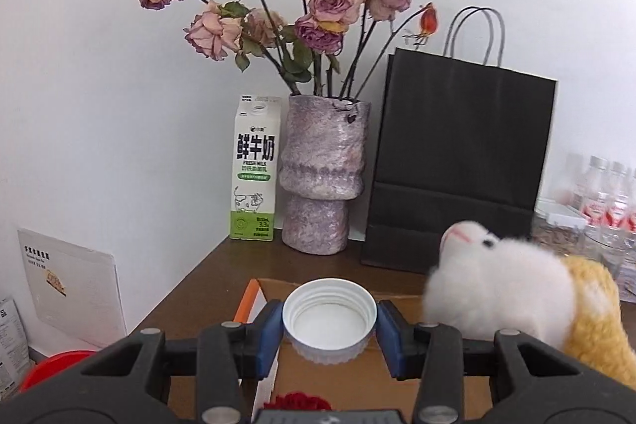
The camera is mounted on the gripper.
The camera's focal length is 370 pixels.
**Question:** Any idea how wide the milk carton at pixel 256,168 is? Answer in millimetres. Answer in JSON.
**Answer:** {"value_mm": 70}

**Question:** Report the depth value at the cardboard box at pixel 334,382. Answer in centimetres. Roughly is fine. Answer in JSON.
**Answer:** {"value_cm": 32}

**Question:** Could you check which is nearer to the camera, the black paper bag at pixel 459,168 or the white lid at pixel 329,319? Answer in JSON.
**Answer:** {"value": "white lid"}

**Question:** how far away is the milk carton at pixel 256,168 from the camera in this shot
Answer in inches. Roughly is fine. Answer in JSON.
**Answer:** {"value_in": 23}

